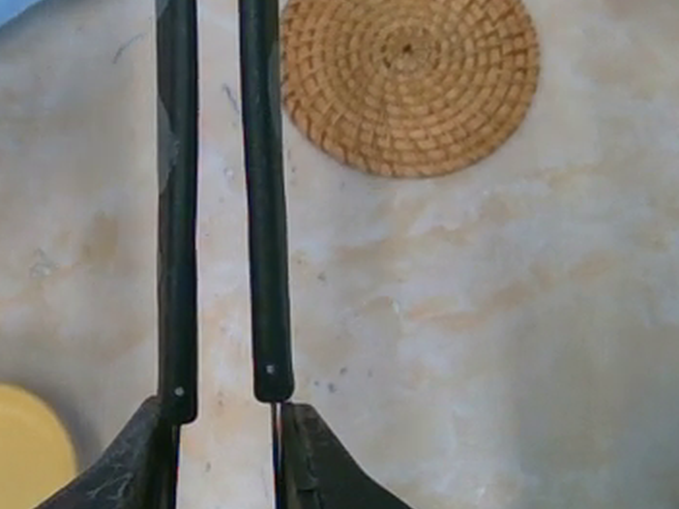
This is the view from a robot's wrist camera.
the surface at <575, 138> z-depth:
35 centimetres.
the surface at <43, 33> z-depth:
35 centimetres.
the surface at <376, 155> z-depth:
34 centimetres.
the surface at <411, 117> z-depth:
34 centimetres.
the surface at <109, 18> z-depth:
35 centimetres.
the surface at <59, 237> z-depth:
32 centimetres.
